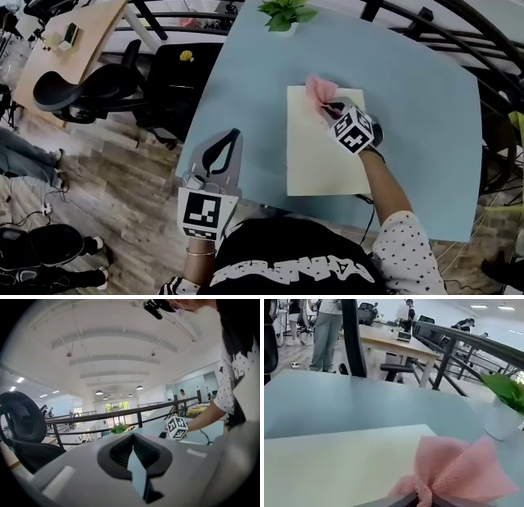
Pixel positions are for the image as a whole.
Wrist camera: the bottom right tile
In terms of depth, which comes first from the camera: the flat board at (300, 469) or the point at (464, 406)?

the flat board at (300, 469)

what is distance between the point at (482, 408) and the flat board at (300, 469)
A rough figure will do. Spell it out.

twenty-one inches

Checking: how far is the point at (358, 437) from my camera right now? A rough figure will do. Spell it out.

six inches

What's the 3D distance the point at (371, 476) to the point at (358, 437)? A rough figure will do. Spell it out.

two inches

